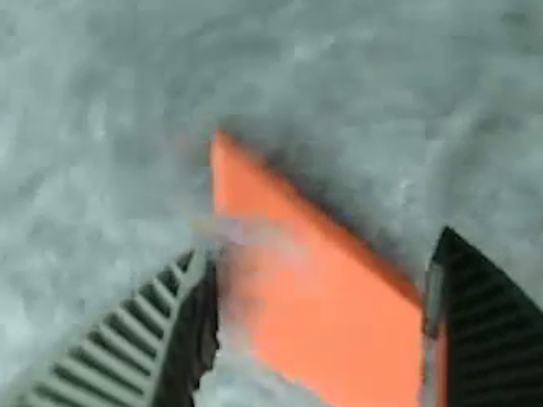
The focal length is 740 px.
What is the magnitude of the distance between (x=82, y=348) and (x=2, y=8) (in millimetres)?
48

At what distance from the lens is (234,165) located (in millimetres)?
111

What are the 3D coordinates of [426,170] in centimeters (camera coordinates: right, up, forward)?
(2.5, 0.5, 11.7)

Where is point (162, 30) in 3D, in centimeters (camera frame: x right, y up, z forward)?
(-1.6, 2.5, 10.5)

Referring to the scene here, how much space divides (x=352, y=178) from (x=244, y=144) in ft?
0.060

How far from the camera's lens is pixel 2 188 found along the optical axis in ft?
0.386

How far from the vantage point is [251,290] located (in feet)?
0.397

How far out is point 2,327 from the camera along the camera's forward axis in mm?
131

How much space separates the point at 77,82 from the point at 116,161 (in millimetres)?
14

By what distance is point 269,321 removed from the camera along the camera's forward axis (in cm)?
12.3

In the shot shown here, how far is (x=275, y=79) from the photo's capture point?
109 mm

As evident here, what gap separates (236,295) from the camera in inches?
4.80

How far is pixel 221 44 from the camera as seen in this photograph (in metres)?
0.106

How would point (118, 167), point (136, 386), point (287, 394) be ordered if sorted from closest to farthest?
point (136, 386), point (118, 167), point (287, 394)

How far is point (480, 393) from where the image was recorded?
89 mm

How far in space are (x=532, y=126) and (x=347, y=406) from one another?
0.058 m

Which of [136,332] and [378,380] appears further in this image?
[378,380]

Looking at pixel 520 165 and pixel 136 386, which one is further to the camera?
pixel 520 165

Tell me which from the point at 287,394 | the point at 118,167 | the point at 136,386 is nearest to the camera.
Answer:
the point at 136,386

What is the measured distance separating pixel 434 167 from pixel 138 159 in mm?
47

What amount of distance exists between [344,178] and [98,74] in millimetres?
41

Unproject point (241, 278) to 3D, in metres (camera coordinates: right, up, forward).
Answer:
(-0.005, -0.012, 0.120)
